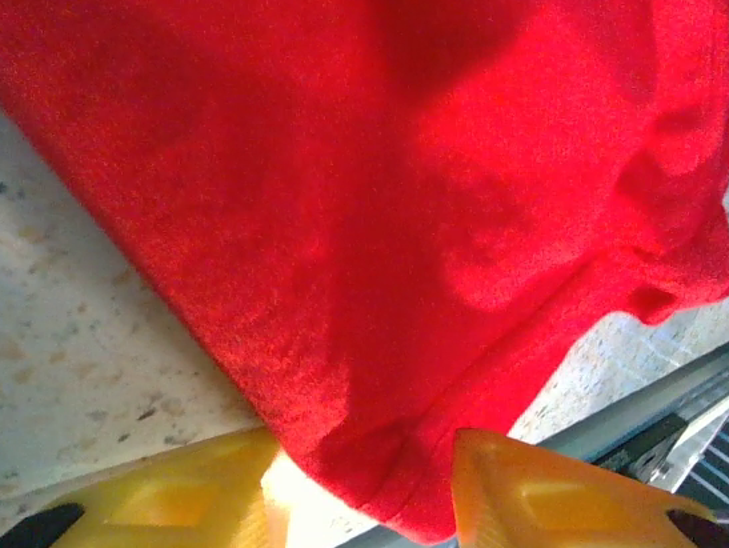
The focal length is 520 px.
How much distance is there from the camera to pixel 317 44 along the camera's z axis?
5.9 cm

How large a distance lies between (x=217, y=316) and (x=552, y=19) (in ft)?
0.204

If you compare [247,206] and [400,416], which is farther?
[400,416]

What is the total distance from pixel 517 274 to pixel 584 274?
27mm

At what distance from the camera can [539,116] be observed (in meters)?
0.081

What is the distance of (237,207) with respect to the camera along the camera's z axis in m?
0.062

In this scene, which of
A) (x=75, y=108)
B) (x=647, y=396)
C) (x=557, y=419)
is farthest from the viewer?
(x=647, y=396)

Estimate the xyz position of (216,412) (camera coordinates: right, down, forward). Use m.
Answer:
(-0.023, 0.022, 0.082)

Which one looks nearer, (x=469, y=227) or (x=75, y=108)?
(x=75, y=108)

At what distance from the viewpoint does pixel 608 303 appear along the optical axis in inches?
4.88

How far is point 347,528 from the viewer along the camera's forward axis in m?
0.129

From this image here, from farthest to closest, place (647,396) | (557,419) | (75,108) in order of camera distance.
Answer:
(647,396), (557,419), (75,108)

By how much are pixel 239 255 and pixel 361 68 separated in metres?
0.028

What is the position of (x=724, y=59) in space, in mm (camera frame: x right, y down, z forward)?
(71, -42, 100)

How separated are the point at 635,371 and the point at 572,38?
175 mm

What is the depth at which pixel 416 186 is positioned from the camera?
0.252 ft

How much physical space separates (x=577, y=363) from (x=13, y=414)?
0.153 m

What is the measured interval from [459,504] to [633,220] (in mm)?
70

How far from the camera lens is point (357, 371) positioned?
0.278ft

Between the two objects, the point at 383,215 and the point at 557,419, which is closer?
the point at 383,215

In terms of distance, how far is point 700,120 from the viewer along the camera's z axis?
103 millimetres

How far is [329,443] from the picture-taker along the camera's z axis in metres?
0.090

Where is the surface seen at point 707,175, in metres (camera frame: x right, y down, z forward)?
(0.074, -0.021, 0.111)
